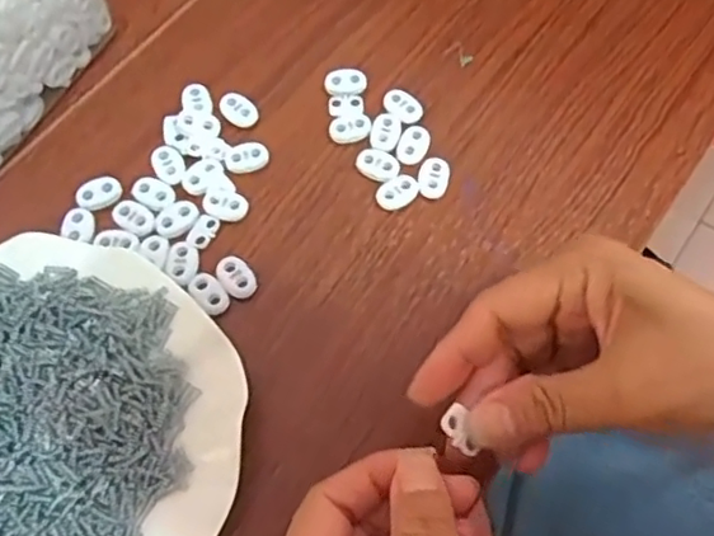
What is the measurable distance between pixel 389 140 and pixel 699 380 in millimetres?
201

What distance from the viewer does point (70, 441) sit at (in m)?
0.301

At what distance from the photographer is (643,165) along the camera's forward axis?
1.253 feet

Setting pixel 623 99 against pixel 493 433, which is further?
pixel 623 99

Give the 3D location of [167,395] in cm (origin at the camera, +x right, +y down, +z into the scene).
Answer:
(-8.3, 5.5, 31.3)

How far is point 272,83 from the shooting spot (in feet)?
1.308

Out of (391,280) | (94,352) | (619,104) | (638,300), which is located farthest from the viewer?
(619,104)

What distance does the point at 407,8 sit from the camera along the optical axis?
1.378ft

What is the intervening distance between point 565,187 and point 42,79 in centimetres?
27.9

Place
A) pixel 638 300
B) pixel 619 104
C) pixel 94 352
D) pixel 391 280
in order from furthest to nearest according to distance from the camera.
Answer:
pixel 619 104 → pixel 391 280 → pixel 94 352 → pixel 638 300

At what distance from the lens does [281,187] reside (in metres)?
0.374

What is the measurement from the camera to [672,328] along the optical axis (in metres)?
0.246

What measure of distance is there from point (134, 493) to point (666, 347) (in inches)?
8.46

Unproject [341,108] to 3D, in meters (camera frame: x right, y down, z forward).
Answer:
(-0.009, -0.087, 0.392)

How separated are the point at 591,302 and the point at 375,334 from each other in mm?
117

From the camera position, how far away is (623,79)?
0.404 meters

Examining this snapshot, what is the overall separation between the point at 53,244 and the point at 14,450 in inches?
3.68

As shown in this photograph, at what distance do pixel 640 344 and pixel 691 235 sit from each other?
793 mm

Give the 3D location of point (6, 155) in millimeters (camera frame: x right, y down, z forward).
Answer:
(-182, -59, 375)

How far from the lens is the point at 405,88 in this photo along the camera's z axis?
1.297ft

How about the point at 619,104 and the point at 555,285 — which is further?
the point at 619,104

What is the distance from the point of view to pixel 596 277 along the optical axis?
25.6cm
